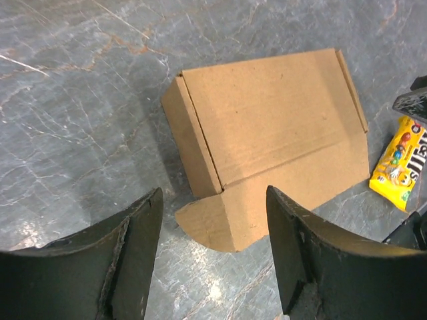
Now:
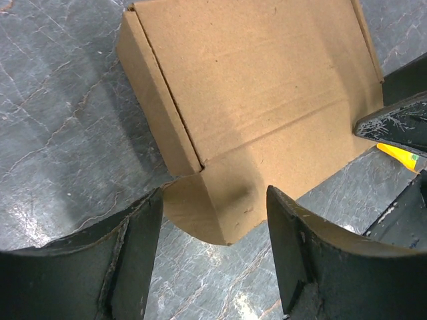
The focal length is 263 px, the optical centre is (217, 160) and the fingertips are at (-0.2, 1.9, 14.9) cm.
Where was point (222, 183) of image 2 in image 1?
[236, 203]
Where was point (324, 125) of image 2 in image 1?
[317, 163]
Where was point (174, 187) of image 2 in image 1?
[197, 206]
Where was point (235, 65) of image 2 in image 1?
[250, 115]
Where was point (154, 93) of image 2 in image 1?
[191, 133]
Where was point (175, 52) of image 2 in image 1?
[207, 105]
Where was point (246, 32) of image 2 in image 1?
[259, 91]
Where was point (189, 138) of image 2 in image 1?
[214, 167]
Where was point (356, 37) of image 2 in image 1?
[344, 96]
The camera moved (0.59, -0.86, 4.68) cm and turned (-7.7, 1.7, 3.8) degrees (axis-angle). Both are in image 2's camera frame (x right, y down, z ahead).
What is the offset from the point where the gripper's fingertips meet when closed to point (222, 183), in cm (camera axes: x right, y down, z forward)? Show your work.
Match in image 1: (236, 203)
Lens distortion: small
Without the rotation = (236, 203) rotated by (7.7, -1.7, -3.8) degrees = (230, 166)
Disparity in y = 166 - 183 = -17 px
Pixels from centre = 166 - 160 = 6 px
Depth = (focal length * move down - pixels from centre * move ahead) / disparity = (263 * (-0.86) - 6 * 4.68) / (-17) = (-226.18 - 28.08) / (-17) = -254.26 / (-17) = 15.0 cm
Right of the camera = (x - centre x) * depth / focal length = (222 - 217) * 15.0 / 263 = 0.3 cm
Down from the camera = (y - centre y) * depth / focal length = (183 - 160) * 15.0 / 263 = 1.3 cm
Offset = (right, down, depth) - fingertips = (0.3, 1.3, 15.0) - (-0.2, 1.9, 14.9) = (0.5, -0.6, 0.1) cm
Between the fingers? yes
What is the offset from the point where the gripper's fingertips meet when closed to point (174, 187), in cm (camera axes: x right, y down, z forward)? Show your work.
Match in image 1: (197, 206)
Lens distortion: small
Without the rotation = (197, 206) rotated by (7.7, -1.7, -3.8) degrees = (191, 172)
Disparity in x = 191 - 174 = 17 px
Pixels from centre = 191 - 217 = -26 px
Depth = (focal length * move right - pixels from centre * move ahead) / disparity = (263 * 0.59 - (-26) * 4.68) / 17 = (155.17 - (-121.68)) / 17 = 276.85 / 17 = 16.3 cm
Right of the camera = (x - centre x) * depth / focal length = (174 - 217) * 16.3 / 263 = -2.7 cm
Down from the camera = (y - centre y) * depth / focal length = (187 - 160) * 16.3 / 263 = 1.7 cm
Offset = (right, down, depth) - fingertips = (-2.7, 1.7, 16.3) - (-0.2, 1.9, 14.9) = (-2.5, -0.2, 1.4) cm
Between the fingers? maybe
